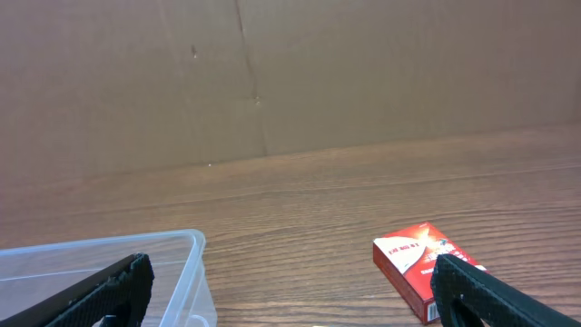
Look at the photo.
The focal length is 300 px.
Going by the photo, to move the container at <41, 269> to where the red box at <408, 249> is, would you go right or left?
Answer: right
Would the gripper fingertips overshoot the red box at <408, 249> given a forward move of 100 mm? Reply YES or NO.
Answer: NO
